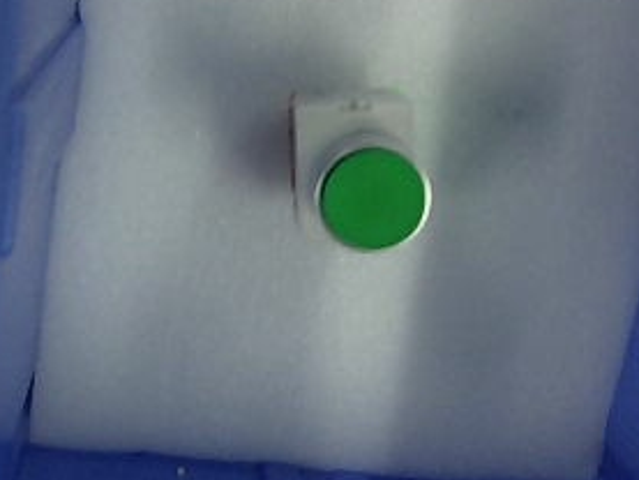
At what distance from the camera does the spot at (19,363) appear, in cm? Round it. The depth is 30 centimetres.
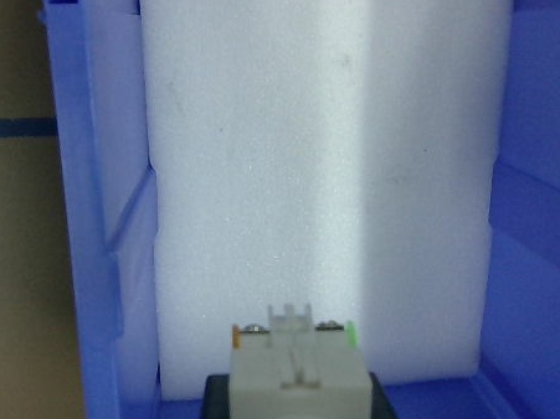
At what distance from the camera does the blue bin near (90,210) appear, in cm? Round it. The depth is 19 centimetres.
